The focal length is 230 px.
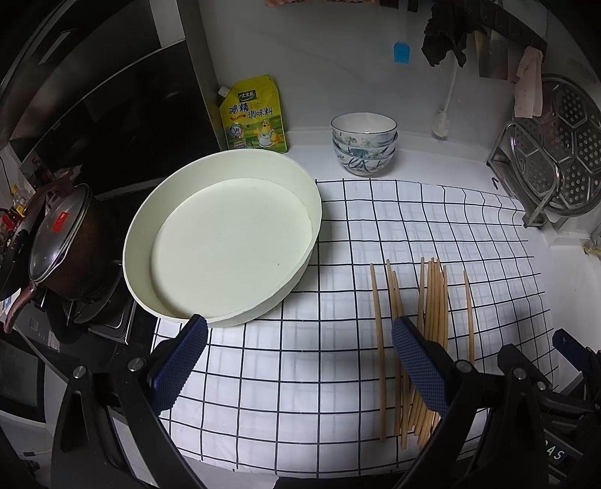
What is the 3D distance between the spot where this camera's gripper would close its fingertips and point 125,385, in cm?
10.0

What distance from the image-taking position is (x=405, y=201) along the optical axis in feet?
1.197

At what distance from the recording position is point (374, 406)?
21.6 cm

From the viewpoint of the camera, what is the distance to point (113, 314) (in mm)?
285

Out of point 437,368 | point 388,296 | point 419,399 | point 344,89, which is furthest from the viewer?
point 344,89

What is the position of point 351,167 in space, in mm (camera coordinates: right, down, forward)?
(92, -151, 386)

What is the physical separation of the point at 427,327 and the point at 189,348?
10.99 inches

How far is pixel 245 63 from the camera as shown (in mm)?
323

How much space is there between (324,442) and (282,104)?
1.853 ft

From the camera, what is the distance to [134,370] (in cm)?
5.8

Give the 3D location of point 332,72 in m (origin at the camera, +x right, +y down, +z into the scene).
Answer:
(0.062, -0.344, 0.339)

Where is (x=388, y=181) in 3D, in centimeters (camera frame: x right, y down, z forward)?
(15.5, -12.4, 36.9)

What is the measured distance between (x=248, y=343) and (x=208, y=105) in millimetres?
403

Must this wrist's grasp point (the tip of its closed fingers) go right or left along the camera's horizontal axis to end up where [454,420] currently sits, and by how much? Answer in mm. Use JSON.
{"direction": "right", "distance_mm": 44}

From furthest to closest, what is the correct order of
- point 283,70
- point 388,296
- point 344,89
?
point 344,89 → point 283,70 → point 388,296

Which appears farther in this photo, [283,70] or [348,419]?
[283,70]

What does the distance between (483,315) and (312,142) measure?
473 millimetres

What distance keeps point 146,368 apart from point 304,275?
26.0cm

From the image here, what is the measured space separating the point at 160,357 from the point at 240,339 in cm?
21.6

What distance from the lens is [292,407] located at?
0.731 ft

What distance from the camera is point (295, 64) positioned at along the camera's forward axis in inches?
12.93

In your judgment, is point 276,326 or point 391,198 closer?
point 276,326

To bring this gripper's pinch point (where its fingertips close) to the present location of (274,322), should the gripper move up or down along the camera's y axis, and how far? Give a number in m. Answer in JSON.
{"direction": "down", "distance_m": 0.054}

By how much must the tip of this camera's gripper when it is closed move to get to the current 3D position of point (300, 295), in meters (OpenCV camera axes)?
(0.001, 0.021, 0.168)

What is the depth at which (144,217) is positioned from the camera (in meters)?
0.311

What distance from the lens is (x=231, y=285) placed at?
28.6 centimetres

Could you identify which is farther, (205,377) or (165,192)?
(165,192)
